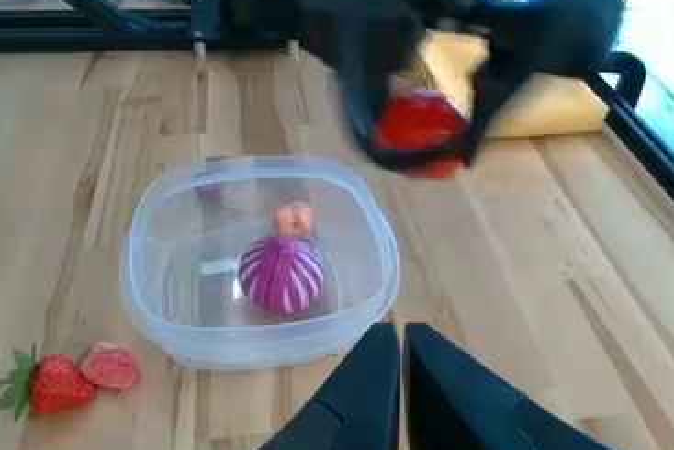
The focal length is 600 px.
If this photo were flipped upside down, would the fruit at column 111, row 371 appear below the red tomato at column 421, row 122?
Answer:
no
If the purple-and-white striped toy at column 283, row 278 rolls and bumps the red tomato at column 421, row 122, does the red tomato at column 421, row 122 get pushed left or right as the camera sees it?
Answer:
right
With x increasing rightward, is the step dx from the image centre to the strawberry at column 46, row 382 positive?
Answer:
no
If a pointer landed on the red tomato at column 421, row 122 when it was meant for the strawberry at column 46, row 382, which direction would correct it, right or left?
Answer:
left
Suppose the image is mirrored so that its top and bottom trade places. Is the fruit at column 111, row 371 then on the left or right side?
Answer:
left
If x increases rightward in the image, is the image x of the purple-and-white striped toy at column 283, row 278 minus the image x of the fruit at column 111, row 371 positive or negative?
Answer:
positive
